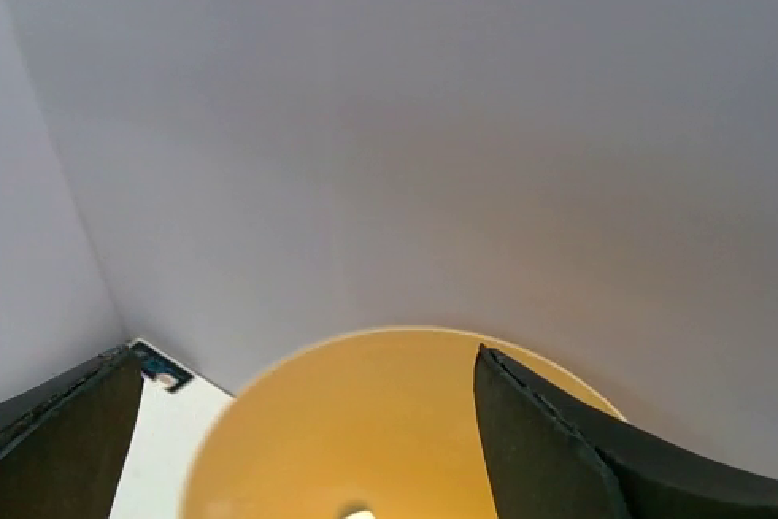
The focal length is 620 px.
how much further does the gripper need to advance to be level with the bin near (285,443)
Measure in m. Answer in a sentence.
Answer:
Along the tool axis, the bin near (285,443) sits beyond the tool tip by 0.09 m.
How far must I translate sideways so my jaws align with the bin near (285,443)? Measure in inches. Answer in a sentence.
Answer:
Compared with the fingertips, the bin near (285,443) sits off to the side by 1 in to the left.
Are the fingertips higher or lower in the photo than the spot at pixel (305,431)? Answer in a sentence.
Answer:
In the photo, the fingertips appear higher than the spot at pixel (305,431).
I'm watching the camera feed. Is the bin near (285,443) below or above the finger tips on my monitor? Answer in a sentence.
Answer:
The bin near (285,443) appears below the finger tips in the photo.
